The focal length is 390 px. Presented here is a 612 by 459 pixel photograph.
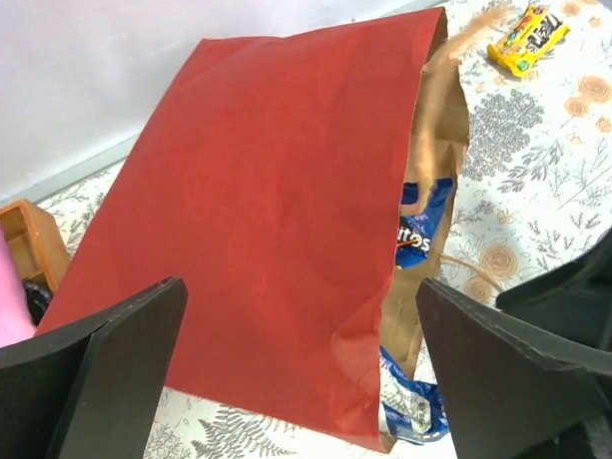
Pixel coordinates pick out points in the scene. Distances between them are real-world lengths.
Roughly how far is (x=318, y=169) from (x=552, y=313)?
16.5 cm

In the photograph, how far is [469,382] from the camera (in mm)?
102

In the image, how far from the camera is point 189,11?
401mm

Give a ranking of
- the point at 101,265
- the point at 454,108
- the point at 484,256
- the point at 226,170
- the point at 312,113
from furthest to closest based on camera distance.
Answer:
the point at 484,256
the point at 454,108
the point at 101,265
the point at 226,170
the point at 312,113

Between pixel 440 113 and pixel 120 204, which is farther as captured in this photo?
pixel 440 113

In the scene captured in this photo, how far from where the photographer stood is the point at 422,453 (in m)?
0.343

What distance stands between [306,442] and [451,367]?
0.932 ft

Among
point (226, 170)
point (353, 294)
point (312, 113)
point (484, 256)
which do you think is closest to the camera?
point (353, 294)

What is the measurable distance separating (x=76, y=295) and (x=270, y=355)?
0.527 feet

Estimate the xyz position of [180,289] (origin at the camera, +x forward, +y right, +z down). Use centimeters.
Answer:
(14.5, -4.7, 2.3)

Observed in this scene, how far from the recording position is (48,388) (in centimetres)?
7.1

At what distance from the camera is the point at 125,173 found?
298 millimetres

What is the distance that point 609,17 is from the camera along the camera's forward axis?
1.756 feet

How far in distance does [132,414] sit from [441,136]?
0.344 metres

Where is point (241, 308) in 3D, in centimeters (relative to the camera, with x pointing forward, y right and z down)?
(22.2, -3.7, 4.5)

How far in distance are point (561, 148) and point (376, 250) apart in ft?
1.305

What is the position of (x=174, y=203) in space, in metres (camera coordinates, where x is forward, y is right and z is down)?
(0.263, -0.089, -0.018)

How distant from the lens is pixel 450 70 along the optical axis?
29.0cm

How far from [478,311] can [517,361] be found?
0.027 m

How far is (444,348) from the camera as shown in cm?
12.1

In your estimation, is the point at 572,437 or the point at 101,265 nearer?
the point at 572,437

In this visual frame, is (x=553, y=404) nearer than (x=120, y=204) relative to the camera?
Yes

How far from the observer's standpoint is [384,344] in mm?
372
